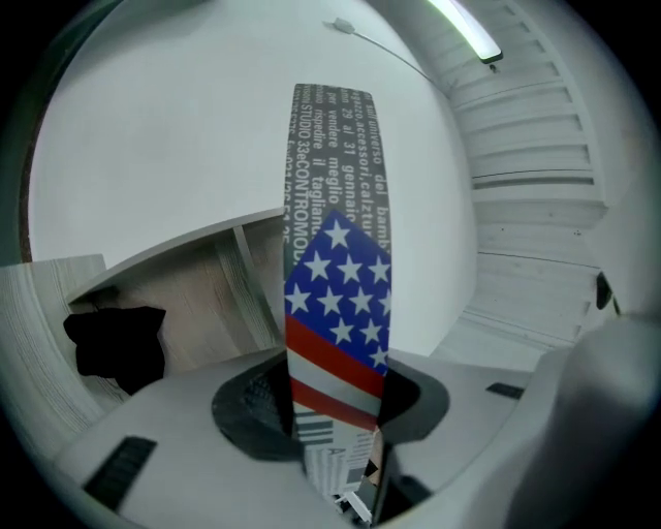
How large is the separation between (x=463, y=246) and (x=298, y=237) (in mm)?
1532

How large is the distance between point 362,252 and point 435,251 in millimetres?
915

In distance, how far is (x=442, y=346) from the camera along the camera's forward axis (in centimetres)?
181.2

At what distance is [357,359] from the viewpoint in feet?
0.220

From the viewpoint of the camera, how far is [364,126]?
0.069 m

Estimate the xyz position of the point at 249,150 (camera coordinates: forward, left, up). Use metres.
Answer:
(0.272, 0.175, 0.252)

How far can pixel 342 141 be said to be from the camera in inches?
2.67

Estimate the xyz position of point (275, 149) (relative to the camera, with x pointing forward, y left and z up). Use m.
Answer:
(0.300, 0.126, 0.269)

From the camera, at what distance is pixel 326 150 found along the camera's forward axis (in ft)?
0.217

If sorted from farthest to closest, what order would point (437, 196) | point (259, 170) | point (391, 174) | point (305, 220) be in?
point (437, 196), point (391, 174), point (259, 170), point (305, 220)

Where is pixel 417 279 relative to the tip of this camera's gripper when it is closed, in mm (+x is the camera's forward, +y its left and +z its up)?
(594, -421, -14)

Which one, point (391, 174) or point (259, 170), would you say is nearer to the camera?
point (259, 170)

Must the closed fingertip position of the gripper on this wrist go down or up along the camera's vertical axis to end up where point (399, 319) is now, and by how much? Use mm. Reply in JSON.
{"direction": "down", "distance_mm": 196}

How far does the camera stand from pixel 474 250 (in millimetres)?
1369

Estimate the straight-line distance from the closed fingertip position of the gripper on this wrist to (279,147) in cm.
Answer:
40.2

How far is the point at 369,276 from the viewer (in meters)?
0.069

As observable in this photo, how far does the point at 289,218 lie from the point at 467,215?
167.1cm

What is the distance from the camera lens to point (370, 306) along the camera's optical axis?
69 millimetres

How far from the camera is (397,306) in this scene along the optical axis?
24.97 inches

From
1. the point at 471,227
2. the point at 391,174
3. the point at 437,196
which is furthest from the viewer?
the point at 471,227

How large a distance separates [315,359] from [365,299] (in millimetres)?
35

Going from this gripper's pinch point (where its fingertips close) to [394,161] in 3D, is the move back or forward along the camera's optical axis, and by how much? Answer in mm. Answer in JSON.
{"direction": "forward", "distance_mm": 397}

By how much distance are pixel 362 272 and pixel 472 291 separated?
91.52 inches

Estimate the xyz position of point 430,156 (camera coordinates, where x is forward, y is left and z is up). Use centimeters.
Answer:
(65.9, -54.3, 59.4)

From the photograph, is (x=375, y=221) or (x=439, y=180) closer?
(x=375, y=221)

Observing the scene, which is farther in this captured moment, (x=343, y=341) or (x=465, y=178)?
(x=465, y=178)

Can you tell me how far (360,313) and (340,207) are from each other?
49mm
